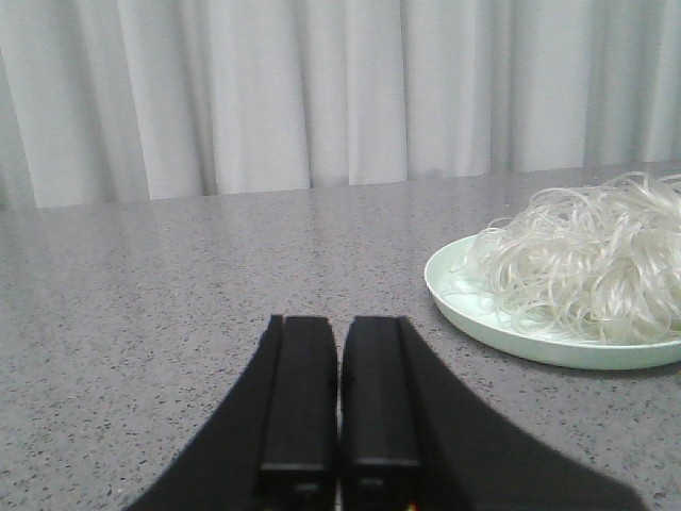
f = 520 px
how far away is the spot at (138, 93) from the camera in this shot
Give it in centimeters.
Approximately 67.1 centimeters.
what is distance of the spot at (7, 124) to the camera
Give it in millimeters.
Approximately 693 millimeters.
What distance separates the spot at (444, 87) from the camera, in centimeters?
Approximately 70.1 centimeters.
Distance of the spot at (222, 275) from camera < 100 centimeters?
Yes.
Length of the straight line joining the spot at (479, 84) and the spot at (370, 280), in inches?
Approximately 15.3 inches.
